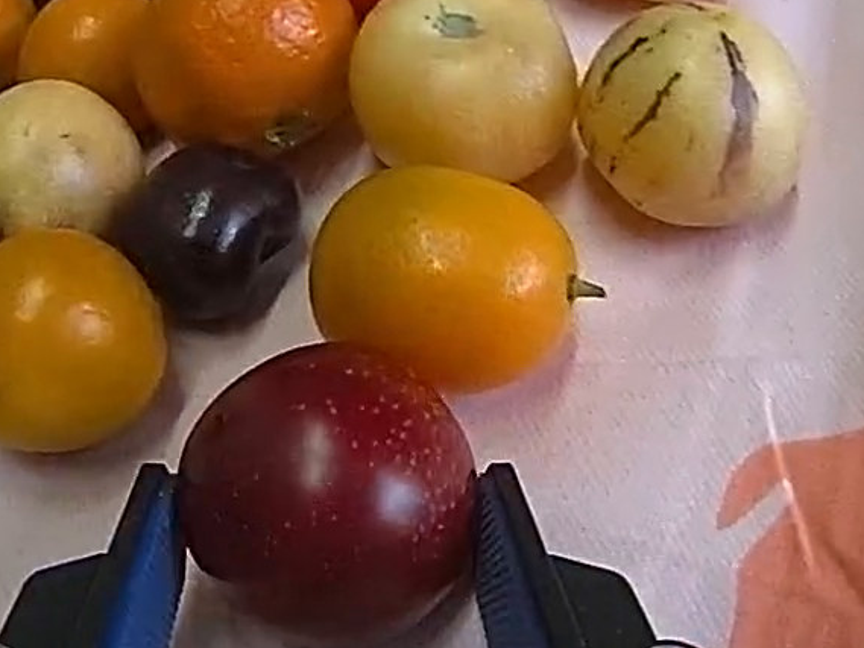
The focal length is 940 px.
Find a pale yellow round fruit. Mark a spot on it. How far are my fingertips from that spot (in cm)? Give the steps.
Where the fingertips would meet: pixel (339, 513), depth ≈ 12.9 cm
Pale yellow round fruit: pixel (463, 72), depth ≈ 15.5 cm
Ahead = object depth − fingertip depth = 15.5 − 12.9 = 2.6 cm
Right of the fingertips ≈ 2.1 cm
Down from the fingertips ≈ -6.7 cm
Distance = √(ahead² + right² + down²) = √(2.6² + 2.1² + (-6.7)²) = 7.5 cm
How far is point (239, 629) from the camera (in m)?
0.129
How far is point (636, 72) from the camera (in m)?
0.142
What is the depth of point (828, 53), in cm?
17.1
